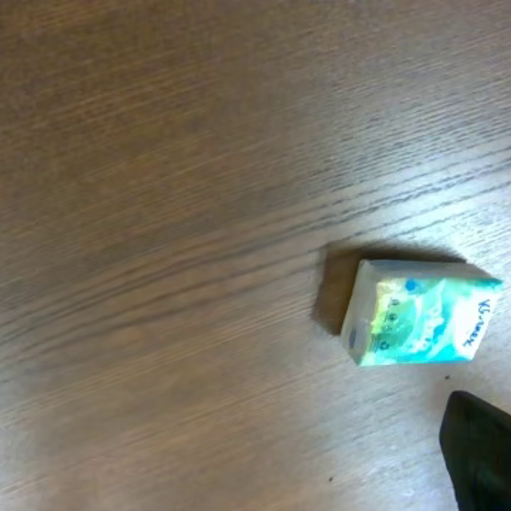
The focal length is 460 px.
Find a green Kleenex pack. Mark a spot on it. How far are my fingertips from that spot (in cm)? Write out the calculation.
Where the fingertips would meet: at (213, 419), depth ≈ 9.5 cm
Green Kleenex pack: at (420, 310), depth ≈ 23.1 cm
Forward = object depth - fingertip depth = 23.1 - 9.5 = 13.6 cm
Right of the fingertips ≈ 10.3 cm
Down from the fingertips ≈ -0.7 cm
Distance = √(forward² + right² + down²) = √(13.6² + 10.3² + (-0.7)²) = 17.1 cm
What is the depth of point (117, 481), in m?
0.270
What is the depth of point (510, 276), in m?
0.274
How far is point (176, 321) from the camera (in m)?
0.235
